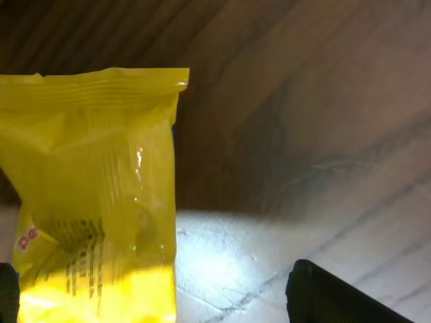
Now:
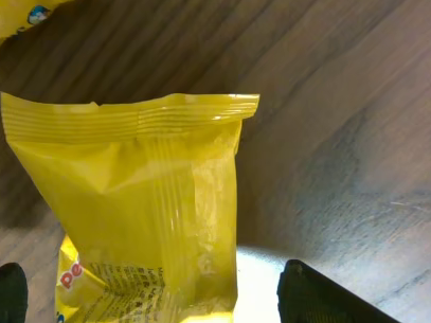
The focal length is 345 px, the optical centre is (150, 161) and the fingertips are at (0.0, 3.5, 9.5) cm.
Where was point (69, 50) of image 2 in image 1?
[23, 33]
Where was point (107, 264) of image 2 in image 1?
[55, 220]
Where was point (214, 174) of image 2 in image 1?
[151, 140]
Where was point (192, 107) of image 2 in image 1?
[129, 80]
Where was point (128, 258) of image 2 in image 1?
[72, 213]
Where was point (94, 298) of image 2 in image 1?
[46, 254]
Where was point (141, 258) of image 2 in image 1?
[84, 213]
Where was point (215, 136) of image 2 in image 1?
[152, 106]
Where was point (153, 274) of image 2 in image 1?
[94, 226]
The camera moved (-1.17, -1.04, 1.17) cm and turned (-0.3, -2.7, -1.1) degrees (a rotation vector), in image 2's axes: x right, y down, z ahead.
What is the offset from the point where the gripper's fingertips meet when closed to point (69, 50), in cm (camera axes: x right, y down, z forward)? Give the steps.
Match in image 1: (23, 33)
Lens distortion: small
Corrected for the turn = (23, 33) rotated by (0.3, 2.7, 1.1) degrees = (43, 31)
Shift in x = 43 - 69 = -26 px
Pixels from centre = 43 - 150 = -107 px
Depth = (focal length · move right - pixels from centre · move ahead) / shift = (345 · (-1.17) - (-107) · 1.17) / (-26) = (-403.65 - (-125.19)) / (-26) = -278.46 / (-26) = 10.7 cm
Right of the camera = (x - centre x) · depth / focal length = (69 - 150) · 10.7 / 345 = -2.5 cm
Down from the camera = (y - centre y) · depth / focal length = (50 - 161) · 10.7 / 345 = -3.4 cm
From the fingertips = (right, down, depth) - fingertips = (-2.5, -3.4, 10.7) - (0.0, 3.5, 9.5) = (-2.5, -6.9, 1.2) cm
Would the fingertips close on that exact spot? no
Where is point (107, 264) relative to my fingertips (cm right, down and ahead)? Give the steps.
Match in image 1: (55, 220)
Lens distortion: small
Corrected for the turn = (55, 220) rotated by (0.3, 2.7, 1.1) degrees = (71, 216)
Shift in y = 216 - 264 = -48 px
Pixels from centre = 216 - 161 = 55 px
Depth = (focal length · move down - pixels from centre · move ahead) / shift = (345 · (-1.04) - 55 · 1.17) / (-48) = (-358.8 - 64.35) / (-48) = -423.15 / (-48) = 8.8 cm
Right of the camera = (x - centre x) · depth / focal length = (107 - 150) · 8.8 / 345 = -1.1 cm
Down from the camera = (y - centre y) · depth / focal length = (264 - 161) · 8.8 / 345 = 2.6 cm
From the fingertips = (right, down, depth) - fingertips = (-1.1, 2.6, 8.8) - (0.0, 3.5, 9.5) = (-1.1, -0.9, -0.7) cm
Would the fingertips close on that exact spot? maybe
